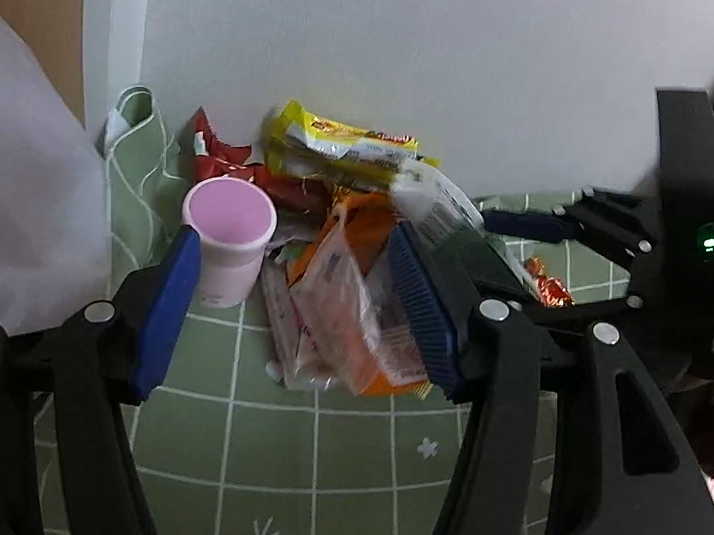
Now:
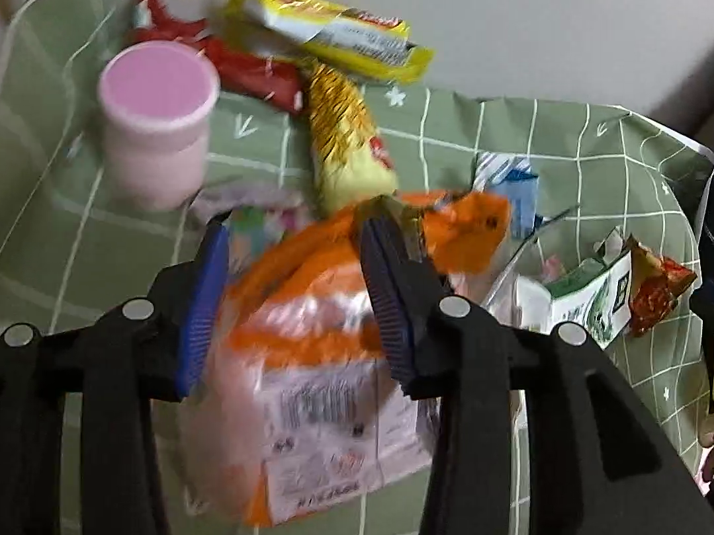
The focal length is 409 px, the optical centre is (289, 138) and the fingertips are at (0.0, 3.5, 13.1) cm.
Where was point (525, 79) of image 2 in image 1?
[523, 174]
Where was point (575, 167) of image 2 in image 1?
[564, 250]
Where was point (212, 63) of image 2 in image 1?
[262, 189]
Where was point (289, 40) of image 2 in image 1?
[324, 159]
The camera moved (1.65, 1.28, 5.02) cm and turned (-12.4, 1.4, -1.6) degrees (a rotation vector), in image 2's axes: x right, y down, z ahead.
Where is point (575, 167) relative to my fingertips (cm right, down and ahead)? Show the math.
In image 1: (564, 250)
Lens distortion: too large to triangulate
Depth by eye ≈ 26.4 cm
Right of the camera ≈ 22.5 cm
Down from the camera ≈ 2.3 cm
Offset = (right, down, depth) − fingertips = (22.5, 2.3, 26.4) − (0.0, 3.5, 13.1) = (22.5, -1.2, 13.3) cm
Between the fingers? no
